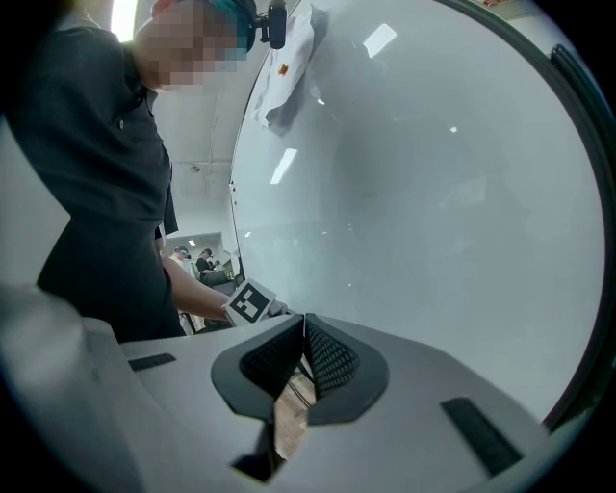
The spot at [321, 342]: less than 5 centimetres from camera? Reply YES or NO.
NO.
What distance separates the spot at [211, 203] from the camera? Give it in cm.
302.4 centimetres.
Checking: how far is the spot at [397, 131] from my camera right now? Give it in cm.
9.6 centimetres.
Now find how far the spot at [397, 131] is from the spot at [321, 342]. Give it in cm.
17.4 centimetres.
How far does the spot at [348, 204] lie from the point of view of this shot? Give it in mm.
160 millimetres.
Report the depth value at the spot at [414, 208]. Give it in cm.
10.4 centimetres.
